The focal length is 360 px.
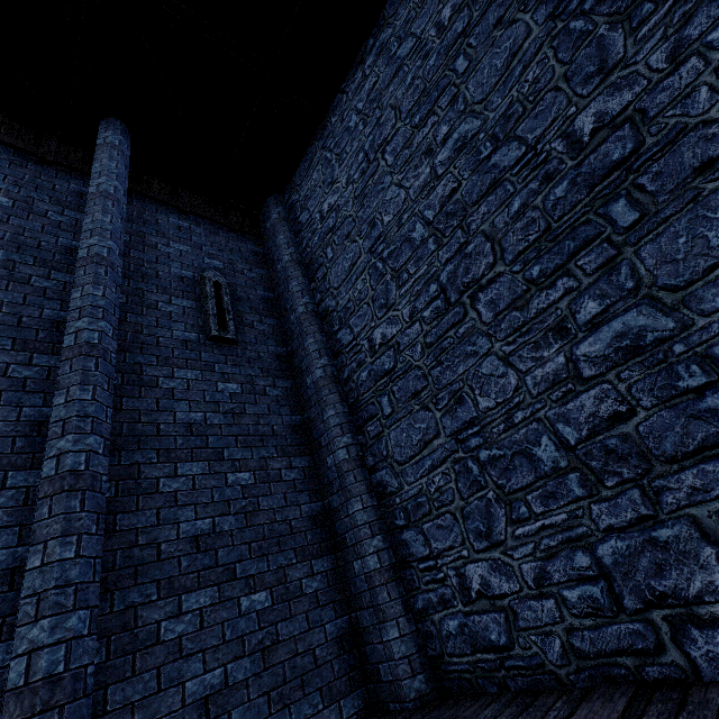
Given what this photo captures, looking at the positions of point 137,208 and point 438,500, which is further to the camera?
point 137,208

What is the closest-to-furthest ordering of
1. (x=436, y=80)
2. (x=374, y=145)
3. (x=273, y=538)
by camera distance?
1. (x=273, y=538)
2. (x=436, y=80)
3. (x=374, y=145)

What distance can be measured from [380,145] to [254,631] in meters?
7.35

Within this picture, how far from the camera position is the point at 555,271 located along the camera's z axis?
146 inches

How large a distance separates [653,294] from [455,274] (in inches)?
83.4

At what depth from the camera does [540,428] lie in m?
3.63

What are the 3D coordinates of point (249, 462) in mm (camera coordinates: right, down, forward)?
(-1608, 1509, 5277)

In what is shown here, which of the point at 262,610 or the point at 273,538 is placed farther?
the point at 273,538

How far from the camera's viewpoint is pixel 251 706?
3715 mm

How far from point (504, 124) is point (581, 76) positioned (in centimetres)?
84

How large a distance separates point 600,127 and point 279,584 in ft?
20.5

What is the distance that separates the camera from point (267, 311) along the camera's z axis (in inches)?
294

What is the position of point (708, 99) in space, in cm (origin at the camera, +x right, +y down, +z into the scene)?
(287, -214, 296)

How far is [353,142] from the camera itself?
6.95 meters

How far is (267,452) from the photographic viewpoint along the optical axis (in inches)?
219

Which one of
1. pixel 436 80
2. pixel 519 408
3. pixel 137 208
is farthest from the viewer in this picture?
pixel 137 208

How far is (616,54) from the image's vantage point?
3.55m

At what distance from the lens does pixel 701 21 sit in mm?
3064

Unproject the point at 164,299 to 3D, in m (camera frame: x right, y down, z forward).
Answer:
(-3.30, -1.02, 6.08)

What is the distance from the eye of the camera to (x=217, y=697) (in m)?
3.60

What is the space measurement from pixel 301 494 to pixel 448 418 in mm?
2587

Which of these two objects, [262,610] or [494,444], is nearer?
[494,444]

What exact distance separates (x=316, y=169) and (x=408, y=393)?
18.9 feet
